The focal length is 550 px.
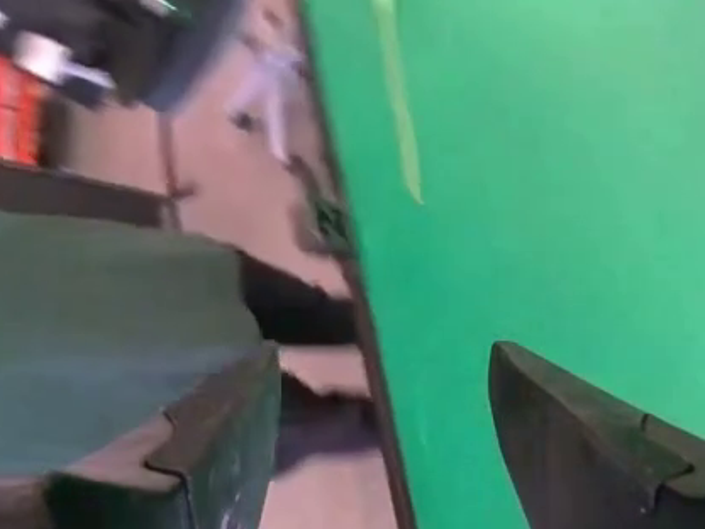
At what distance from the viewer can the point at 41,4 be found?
1.48 m

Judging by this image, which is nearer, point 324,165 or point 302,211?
point 302,211

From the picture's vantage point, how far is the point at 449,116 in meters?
0.45

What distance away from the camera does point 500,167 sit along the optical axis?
413mm

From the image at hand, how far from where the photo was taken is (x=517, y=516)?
365 mm

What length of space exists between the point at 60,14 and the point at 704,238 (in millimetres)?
1704

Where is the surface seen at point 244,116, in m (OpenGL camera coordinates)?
(-0.435, 0.596, -2.199)

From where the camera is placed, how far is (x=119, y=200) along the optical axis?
7.796ft

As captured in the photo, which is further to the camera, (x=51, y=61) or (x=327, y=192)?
(x=51, y=61)

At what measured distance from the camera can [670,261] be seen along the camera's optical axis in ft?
1.07

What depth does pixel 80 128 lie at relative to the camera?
11.398ft

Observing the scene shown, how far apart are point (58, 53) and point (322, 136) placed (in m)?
1.32

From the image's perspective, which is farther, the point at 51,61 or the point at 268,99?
the point at 268,99

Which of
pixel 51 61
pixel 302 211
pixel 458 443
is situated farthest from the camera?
pixel 51 61

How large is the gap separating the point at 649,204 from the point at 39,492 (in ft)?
1.21

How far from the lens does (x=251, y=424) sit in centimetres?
8.1

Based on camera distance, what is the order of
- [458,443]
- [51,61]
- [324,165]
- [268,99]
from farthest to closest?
[268,99]
[51,61]
[324,165]
[458,443]

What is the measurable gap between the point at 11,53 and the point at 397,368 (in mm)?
1703

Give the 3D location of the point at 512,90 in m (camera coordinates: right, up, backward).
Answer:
(0.120, 0.130, -0.416)

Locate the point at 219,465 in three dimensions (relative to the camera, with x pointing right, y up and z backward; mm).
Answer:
(-17, -25, -68)

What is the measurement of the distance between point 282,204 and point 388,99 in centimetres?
149.0

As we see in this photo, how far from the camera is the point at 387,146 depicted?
49.4 centimetres

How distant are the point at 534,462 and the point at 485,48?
16.25 inches
